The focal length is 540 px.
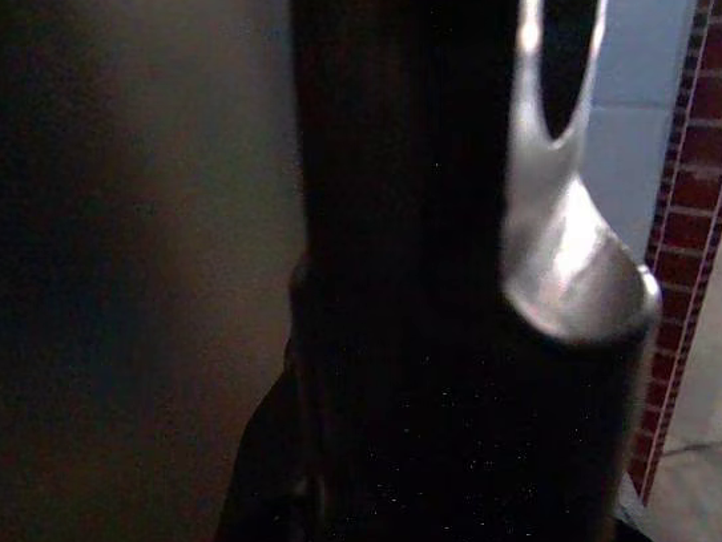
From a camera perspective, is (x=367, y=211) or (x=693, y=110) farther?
(x=693, y=110)

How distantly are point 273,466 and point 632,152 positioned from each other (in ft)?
2.057

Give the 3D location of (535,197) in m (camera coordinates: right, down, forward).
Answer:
(0.019, -0.008, 0.058)

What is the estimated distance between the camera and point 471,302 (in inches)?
2.28

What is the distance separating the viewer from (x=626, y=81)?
1.834ft

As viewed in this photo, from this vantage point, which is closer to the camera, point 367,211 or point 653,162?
point 367,211

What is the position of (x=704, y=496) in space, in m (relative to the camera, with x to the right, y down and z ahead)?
(0.625, 0.411, 0.965)

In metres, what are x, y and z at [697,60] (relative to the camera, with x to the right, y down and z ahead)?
(0.323, -0.202, 0.515)

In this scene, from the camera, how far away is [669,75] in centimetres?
53.3

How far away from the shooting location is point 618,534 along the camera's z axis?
64 millimetres

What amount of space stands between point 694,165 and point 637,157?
0.056 m

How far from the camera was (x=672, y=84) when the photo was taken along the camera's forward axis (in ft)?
1.757

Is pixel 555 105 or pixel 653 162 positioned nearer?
pixel 555 105

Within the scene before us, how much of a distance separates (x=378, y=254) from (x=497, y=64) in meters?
0.023

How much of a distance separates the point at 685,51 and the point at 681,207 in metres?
0.165

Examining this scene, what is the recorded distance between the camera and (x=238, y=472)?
0.230ft

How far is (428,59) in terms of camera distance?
0.176 ft

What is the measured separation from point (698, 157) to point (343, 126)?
24.40 inches

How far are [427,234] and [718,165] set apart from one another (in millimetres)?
620

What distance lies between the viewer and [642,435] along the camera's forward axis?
2.512 ft

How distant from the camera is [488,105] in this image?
5.5 cm
